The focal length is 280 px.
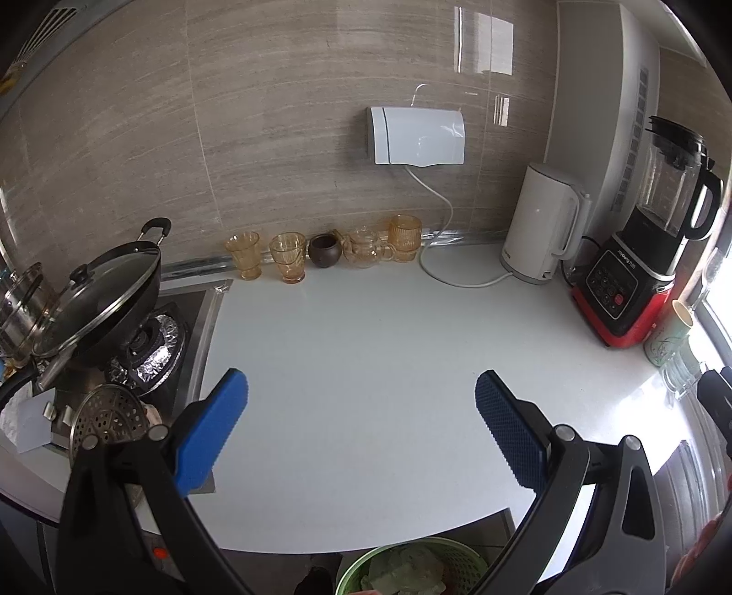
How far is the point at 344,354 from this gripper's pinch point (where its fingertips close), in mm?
321

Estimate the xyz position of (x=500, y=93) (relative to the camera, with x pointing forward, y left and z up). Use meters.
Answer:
(0.432, -0.301, 0.444)

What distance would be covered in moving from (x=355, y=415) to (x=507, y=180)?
0.623 m

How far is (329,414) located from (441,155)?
0.493 meters

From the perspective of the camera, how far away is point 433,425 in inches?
13.84

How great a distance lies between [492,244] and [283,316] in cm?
55.6

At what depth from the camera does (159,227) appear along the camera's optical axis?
0.468 meters

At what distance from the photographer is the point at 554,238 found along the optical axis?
47.7cm

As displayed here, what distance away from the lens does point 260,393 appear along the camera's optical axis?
392 millimetres

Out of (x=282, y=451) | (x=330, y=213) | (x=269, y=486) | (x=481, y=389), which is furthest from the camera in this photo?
(x=330, y=213)

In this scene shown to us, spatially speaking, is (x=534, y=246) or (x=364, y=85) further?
(x=534, y=246)

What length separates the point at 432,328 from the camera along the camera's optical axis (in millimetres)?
482

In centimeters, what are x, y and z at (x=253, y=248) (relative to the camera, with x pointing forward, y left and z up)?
(54.9, 22.2, 10.5)

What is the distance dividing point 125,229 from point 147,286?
0.331m

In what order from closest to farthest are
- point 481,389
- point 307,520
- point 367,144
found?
point 481,389 < point 307,520 < point 367,144

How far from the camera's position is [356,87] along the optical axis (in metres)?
0.414

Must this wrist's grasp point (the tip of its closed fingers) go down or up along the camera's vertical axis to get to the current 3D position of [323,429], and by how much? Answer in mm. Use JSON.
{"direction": "down", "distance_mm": 142}

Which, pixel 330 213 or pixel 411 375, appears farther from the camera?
pixel 330 213

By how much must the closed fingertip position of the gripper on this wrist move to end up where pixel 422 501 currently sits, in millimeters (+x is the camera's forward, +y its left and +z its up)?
(143, -75, -211)

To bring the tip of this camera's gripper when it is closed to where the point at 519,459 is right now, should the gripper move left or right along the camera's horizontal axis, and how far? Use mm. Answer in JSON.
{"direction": "right", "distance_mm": 51}

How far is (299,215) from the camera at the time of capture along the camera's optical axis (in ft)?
1.915

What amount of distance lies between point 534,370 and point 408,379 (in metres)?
0.221

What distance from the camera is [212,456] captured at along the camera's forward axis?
0.243 feet

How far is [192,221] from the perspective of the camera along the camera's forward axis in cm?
53.7

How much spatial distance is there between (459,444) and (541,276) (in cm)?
42.8

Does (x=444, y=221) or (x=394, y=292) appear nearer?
(x=394, y=292)

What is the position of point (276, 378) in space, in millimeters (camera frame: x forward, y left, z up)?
(413, 131, -122)
